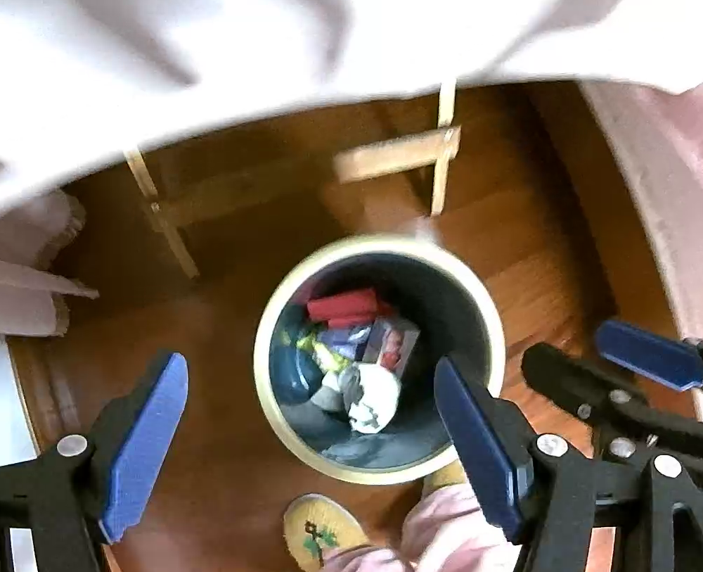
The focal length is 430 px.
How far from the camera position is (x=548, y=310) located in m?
0.675

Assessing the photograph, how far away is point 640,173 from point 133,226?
713 millimetres

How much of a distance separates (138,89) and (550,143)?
2.569 ft

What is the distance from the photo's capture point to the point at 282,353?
18.33 inches

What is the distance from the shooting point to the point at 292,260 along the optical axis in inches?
25.30

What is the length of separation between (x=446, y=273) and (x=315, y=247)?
264mm

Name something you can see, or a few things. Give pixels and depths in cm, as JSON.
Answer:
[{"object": "crumpled white paper", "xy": [373, 397], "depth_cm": 52.4}, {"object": "red box", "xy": [342, 307], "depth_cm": 55.2}, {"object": "yellow slipper", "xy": [319, 531], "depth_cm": 53.3}, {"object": "wood floor", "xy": [221, 366], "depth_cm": 60.9}]

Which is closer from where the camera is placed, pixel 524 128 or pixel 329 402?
pixel 329 402

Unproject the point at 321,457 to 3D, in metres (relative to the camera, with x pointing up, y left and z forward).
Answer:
(-0.161, 0.025, 0.385)

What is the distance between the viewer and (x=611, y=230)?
0.557 metres

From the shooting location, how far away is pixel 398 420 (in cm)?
55.0

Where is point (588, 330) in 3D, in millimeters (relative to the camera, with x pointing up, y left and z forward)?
(-84, -415, 677)

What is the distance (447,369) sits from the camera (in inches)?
4.31

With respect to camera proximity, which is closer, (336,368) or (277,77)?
(277,77)

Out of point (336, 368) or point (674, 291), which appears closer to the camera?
point (674, 291)

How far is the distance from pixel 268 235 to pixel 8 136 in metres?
0.549

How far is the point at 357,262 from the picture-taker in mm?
459

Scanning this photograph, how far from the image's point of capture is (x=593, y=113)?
471 mm
